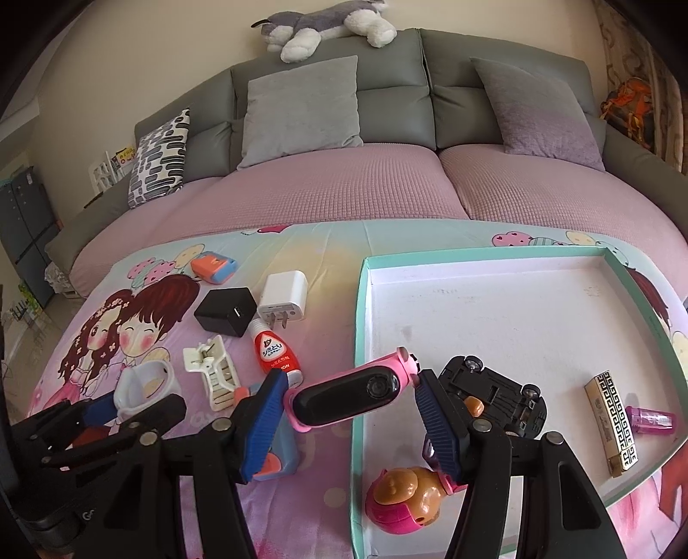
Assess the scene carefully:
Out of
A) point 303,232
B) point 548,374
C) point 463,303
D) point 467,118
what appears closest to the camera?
point 548,374

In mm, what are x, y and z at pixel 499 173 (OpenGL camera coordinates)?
(318, 275, -442)

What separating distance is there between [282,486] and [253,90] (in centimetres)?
106.6

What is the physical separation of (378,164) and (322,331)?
1.499 feet

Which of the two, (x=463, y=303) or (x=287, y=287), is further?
(x=287, y=287)

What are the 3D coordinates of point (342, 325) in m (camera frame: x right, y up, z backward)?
(-0.005, -0.019, -0.227)

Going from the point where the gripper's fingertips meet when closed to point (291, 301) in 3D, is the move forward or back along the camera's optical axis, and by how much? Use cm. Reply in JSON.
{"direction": "forward", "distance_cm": 9.6}

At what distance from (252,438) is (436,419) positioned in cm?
6.3

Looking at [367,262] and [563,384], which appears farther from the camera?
[367,262]

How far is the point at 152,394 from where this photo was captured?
0.200 m

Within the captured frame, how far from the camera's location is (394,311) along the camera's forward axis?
224 millimetres

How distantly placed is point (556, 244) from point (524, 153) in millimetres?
492

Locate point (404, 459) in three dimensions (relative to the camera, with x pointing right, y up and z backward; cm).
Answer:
(3.4, -9.6, -14.0)

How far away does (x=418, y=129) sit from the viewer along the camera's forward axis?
71.5 centimetres

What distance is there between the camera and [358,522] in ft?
0.335

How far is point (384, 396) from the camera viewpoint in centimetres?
9.9

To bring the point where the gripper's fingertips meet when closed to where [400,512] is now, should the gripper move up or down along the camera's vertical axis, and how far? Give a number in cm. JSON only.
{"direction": "down", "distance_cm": 5.8}

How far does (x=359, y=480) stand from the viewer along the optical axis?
120mm

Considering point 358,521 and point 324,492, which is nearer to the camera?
point 358,521

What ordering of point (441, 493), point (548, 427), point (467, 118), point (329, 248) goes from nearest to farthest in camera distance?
1. point (441, 493)
2. point (548, 427)
3. point (329, 248)
4. point (467, 118)

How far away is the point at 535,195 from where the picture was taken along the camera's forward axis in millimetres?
358

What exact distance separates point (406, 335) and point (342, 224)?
0.669 ft

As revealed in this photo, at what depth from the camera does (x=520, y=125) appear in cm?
49.7

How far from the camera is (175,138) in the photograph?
75.7 cm

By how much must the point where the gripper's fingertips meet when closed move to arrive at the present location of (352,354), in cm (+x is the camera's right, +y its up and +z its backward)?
(0.2, -0.4, -7.6)

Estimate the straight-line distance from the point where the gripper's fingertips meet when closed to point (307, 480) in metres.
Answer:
0.084

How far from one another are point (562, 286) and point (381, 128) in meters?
0.752
